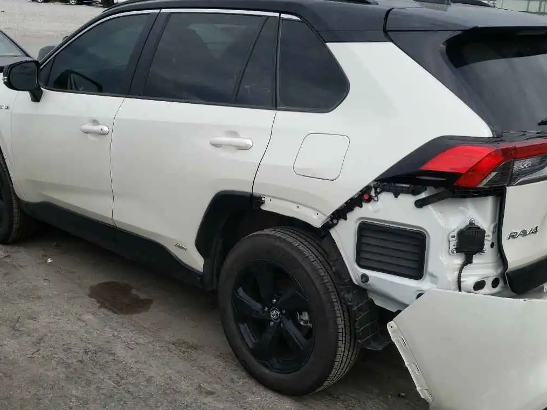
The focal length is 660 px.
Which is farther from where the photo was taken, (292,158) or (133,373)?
(133,373)

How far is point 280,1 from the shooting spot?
122 inches

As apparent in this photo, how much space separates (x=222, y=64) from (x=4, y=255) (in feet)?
8.62

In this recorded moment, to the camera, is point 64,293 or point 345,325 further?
point 64,293

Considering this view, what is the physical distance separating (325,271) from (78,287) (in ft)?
7.35

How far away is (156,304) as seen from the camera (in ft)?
13.8

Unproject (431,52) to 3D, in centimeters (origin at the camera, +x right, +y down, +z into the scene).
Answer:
(63, -60, 257)

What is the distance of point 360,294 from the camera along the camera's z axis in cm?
279

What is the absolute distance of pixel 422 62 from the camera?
2570 millimetres

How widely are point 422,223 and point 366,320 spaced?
59 cm

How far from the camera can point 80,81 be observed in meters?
4.10

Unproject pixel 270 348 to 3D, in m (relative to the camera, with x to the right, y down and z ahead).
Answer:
(-0.01, 0.69, 3.14)

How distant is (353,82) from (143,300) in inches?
88.0

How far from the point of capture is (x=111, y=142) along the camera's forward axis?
373cm

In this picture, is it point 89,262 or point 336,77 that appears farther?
point 89,262

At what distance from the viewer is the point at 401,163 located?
8.08 feet

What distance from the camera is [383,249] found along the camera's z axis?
8.50 ft

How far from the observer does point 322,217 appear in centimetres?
276

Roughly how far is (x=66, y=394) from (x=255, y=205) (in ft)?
4.29

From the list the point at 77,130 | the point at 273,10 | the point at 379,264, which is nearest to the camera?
the point at 379,264

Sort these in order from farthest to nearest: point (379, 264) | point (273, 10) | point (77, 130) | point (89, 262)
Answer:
point (89, 262) > point (77, 130) > point (273, 10) > point (379, 264)

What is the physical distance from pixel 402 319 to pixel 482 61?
1108mm

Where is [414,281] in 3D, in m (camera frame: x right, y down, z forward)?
(0.55, 0.30, 2.52)
